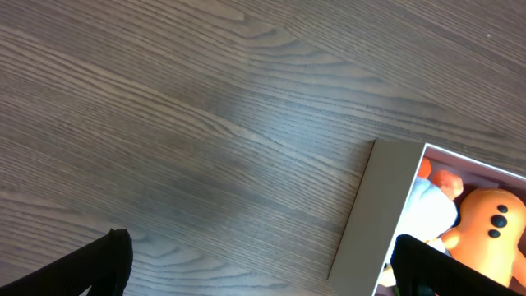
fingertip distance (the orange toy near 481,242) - 329 mm
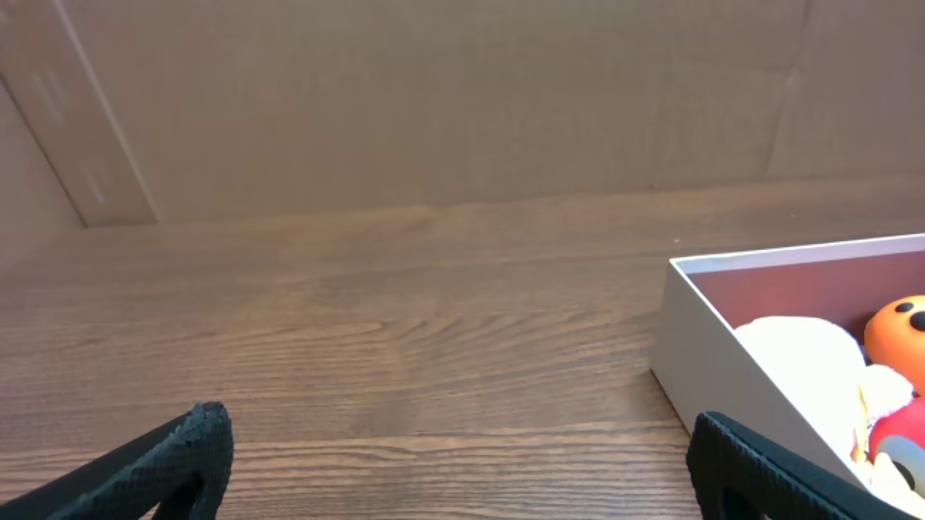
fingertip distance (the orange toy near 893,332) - 319 mm
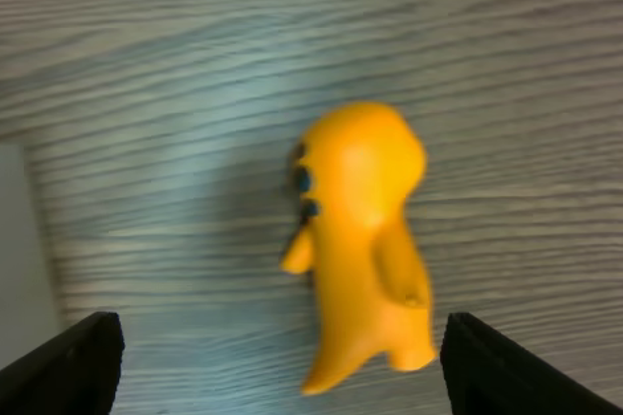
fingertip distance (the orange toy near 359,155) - 126 mm
